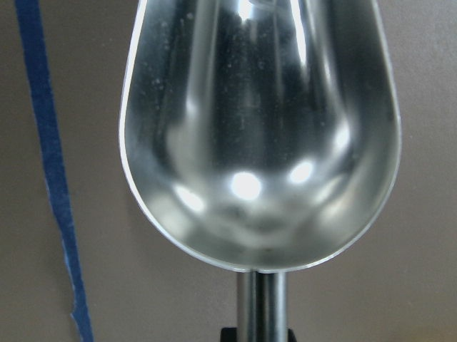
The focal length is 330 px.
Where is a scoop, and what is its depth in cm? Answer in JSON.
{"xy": [259, 130], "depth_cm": 14.6}
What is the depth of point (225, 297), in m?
0.21
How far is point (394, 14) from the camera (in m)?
0.18
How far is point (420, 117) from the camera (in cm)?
19.8
